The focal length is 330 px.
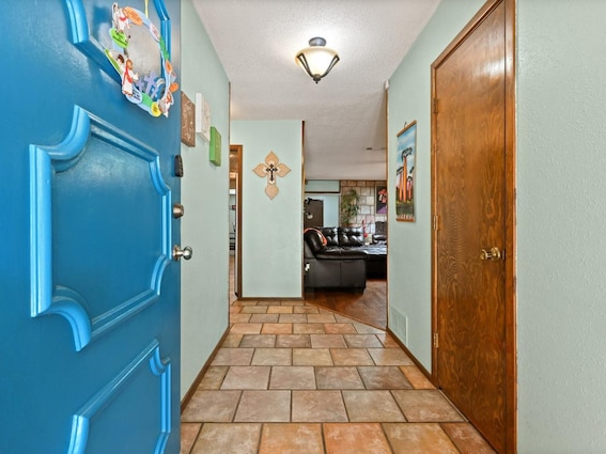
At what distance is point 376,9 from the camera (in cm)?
204

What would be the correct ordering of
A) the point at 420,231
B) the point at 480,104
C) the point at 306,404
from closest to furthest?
the point at 480,104, the point at 306,404, the point at 420,231

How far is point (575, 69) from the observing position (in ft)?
3.46

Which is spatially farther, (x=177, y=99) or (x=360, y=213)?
(x=360, y=213)

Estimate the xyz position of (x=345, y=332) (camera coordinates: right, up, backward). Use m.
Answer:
(0.39, -0.98, -3.08)

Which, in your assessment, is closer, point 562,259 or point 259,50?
point 562,259

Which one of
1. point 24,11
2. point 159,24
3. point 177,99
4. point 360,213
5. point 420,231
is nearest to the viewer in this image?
point 24,11

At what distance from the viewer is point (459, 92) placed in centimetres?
179

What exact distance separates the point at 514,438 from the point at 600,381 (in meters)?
0.56

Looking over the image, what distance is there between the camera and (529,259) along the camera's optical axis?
127 cm

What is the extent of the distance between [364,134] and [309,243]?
5.87ft

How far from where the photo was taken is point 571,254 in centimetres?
108

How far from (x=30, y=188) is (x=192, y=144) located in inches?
59.3

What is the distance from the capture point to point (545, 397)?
1.19 metres

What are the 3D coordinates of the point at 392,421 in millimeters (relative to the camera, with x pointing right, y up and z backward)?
(460, -1001, -1727)

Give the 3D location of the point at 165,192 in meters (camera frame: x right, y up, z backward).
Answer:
(-0.42, 0.10, -1.00)

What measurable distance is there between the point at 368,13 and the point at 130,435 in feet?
7.80

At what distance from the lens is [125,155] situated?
0.76m

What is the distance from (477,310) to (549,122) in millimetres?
896

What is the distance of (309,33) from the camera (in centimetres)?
228

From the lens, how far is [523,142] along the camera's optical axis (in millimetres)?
1295

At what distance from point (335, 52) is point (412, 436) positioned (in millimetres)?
2440

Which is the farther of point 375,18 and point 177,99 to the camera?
point 375,18
